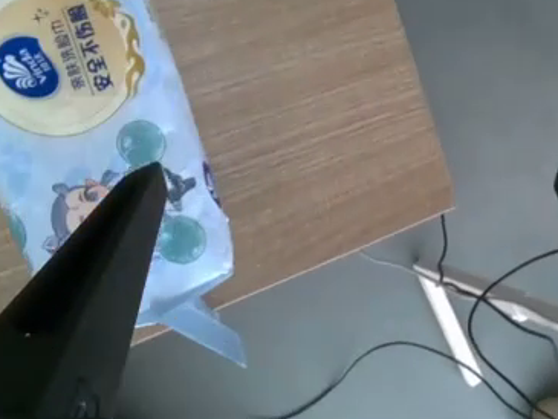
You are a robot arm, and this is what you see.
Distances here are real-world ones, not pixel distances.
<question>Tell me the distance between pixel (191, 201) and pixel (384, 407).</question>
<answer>~44.1 inches</answer>
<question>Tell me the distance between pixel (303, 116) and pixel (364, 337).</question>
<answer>~35.8 inches</answer>
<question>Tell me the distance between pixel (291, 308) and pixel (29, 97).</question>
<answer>~36.8 inches</answer>
